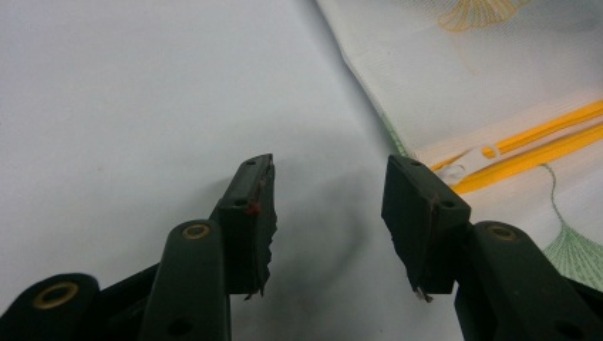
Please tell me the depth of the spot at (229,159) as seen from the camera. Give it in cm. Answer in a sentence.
Seen from the camera, the spot at (229,159) lies at a depth of 13 cm.
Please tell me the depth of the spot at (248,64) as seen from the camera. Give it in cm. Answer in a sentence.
Seen from the camera, the spot at (248,64) lies at a depth of 15 cm.
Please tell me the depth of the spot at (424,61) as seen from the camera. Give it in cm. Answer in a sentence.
Seen from the camera, the spot at (424,61) lies at a depth of 16 cm.
